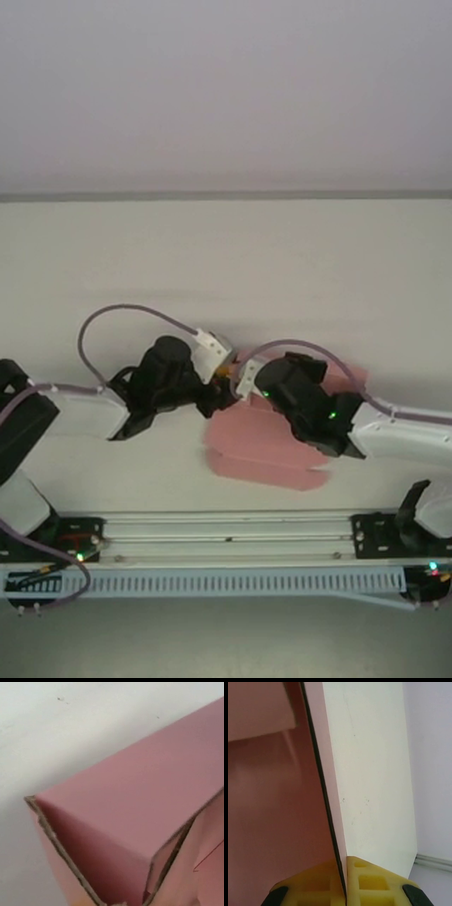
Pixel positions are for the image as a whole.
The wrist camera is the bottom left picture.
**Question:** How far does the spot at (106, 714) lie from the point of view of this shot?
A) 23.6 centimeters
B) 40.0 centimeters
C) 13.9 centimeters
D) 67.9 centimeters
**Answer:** A) 23.6 centimeters

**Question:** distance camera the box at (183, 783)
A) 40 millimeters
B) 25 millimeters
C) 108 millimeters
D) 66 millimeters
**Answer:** D) 66 millimeters

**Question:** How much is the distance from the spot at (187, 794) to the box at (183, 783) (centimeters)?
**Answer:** 0.4 centimeters

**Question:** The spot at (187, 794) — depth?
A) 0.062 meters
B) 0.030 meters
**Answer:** A) 0.062 meters

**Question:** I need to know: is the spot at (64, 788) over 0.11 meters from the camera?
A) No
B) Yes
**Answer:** A) No

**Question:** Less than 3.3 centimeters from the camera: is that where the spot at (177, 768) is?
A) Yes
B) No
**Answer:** B) No

